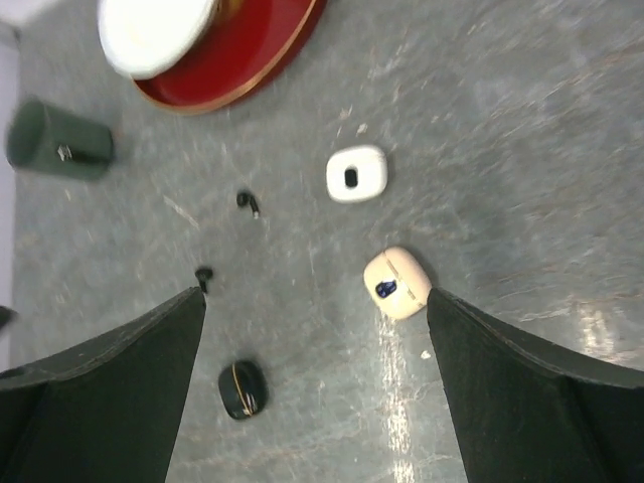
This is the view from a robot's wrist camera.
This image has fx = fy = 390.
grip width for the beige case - 4.5 centimetres
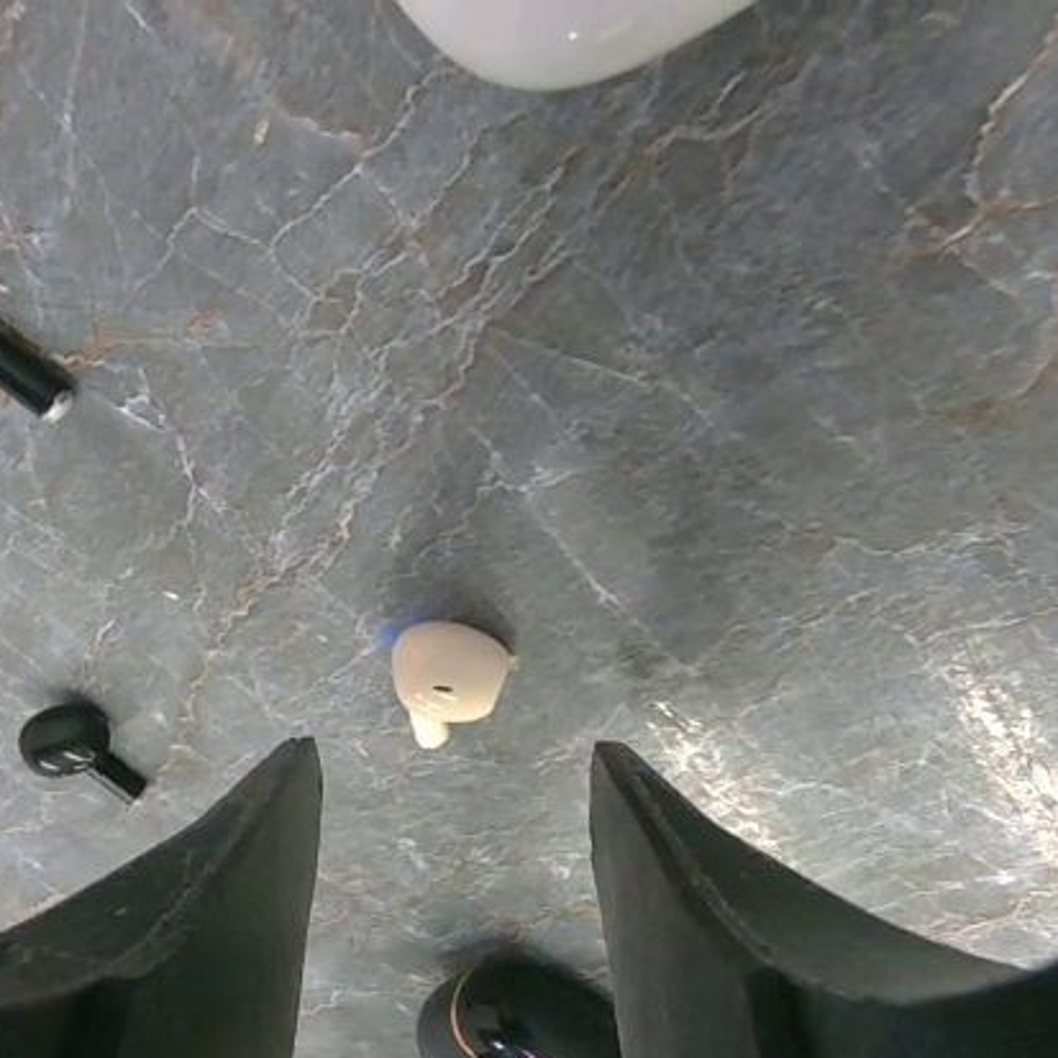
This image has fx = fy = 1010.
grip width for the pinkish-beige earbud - 1.6 centimetres
